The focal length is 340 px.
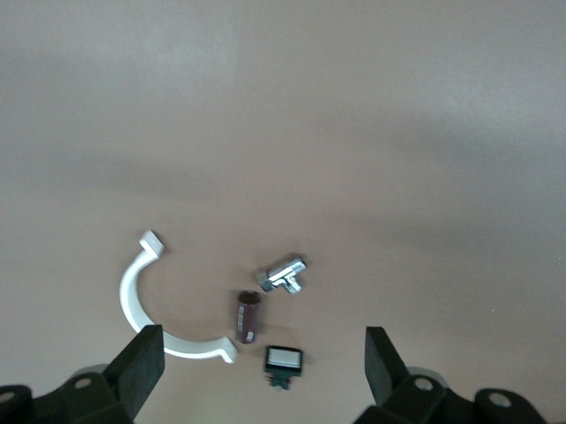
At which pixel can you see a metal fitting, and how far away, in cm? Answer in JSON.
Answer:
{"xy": [286, 273], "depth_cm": 40.2}

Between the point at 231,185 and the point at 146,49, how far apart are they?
161 mm

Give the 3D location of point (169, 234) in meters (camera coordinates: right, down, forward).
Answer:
(-0.141, 0.023, 0.413)

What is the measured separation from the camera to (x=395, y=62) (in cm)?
33.5

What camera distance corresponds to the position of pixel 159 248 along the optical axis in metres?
0.411

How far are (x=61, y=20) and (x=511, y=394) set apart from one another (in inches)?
17.59

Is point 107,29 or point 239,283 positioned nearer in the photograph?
point 107,29

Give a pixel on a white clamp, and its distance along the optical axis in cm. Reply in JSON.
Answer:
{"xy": [130, 299], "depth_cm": 43.4}

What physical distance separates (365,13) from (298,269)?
0.273 metres

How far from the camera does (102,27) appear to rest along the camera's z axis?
0.337 meters

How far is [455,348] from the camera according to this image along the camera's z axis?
451mm

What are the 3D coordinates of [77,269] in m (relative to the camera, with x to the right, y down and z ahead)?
(-0.268, 0.070, 0.438)

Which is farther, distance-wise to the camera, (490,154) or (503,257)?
(503,257)

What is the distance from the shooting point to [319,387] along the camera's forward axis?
486mm

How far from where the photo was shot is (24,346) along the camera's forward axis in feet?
1.599

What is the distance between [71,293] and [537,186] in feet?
1.907

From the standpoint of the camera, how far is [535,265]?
404 millimetres

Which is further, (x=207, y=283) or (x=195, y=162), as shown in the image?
(x=207, y=283)

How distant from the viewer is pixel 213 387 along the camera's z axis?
49.6 centimetres
